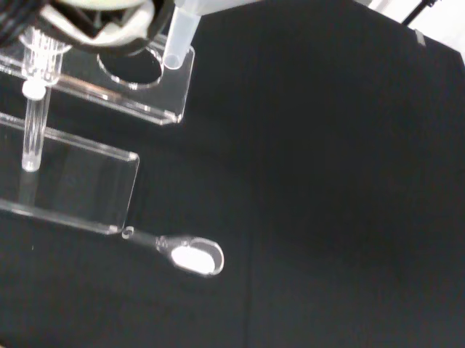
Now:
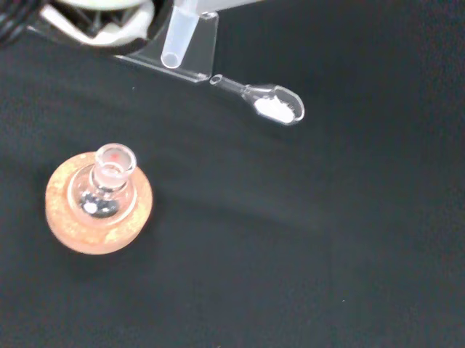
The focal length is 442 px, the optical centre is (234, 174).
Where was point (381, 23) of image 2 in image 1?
[315, 152]
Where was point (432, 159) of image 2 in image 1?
[362, 302]
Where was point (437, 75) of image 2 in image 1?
[370, 205]
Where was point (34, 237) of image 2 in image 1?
out of view
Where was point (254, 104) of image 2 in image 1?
[170, 254]
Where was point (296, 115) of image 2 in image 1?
[216, 265]
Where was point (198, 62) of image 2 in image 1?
[112, 211]
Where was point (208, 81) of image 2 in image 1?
[120, 234]
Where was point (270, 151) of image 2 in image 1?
[183, 311]
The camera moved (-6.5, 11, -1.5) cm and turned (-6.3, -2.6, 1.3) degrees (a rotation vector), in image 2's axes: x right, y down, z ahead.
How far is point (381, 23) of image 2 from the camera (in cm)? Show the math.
Match in image 1: (315, 152)
Lens distortion: small
Corrected for the turn = (315, 152) rotated by (6.3, 2.6, -1.3) degrees = (336, 100)
Parallax in y = 100 - 23 = 77 px
Pixels from centre = 100 - 174 = -74 px
Depth = (focal length × move down - pixels from centre × move ahead) / parallax = (442 × 11 - (-74) × (-1.5)) / 77 = (4862 - 111) / 77 = 4751 / 77 = 61.7 cm
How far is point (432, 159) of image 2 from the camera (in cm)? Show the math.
Match in image 1: (362, 302)
Lens distortion: small
Corrected for the turn = (362, 302) rotated by (6.3, 2.6, -1.3) degrees = (383, 249)
Parallax in y = 249 - 159 = 90 px
Pixels from centre = 249 - 174 = 75 px
Depth = (focal length × move down - pixels from centre × move ahead) / parallax = (442 × 11 - 75 × (-1.5)) / 90 = (4862 - (-112.5)) / 90 = 4974.5 / 90 = 55.3 cm
